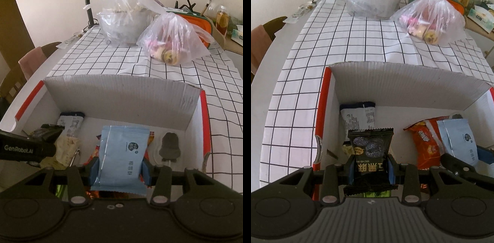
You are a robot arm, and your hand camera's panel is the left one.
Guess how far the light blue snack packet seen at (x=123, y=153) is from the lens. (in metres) Estimated at 0.13 m.
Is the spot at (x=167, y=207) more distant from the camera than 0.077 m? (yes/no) No.
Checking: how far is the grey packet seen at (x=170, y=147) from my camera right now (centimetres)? The grey packet seen at (x=170, y=147) sits about 22 cm away.
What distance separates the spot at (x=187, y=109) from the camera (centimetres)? Roughly 20 cm from the viewpoint.
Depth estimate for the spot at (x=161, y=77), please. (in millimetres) I'd say 339 mm.
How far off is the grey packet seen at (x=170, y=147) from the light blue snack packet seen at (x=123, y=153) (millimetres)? Estimated: 122 mm.
